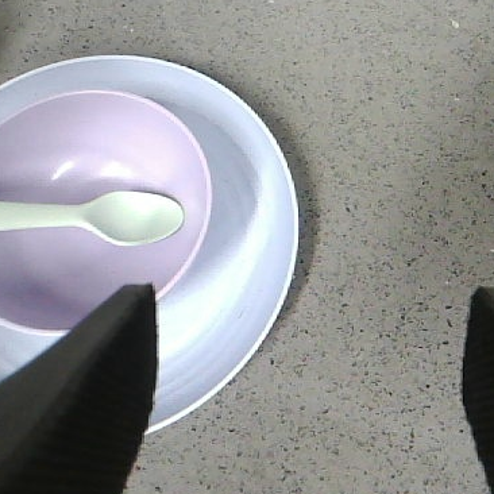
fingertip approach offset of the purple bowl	28.2 cm.
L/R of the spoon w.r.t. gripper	Left.
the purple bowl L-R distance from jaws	Left: 14.2 cm.
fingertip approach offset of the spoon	24.6 cm.
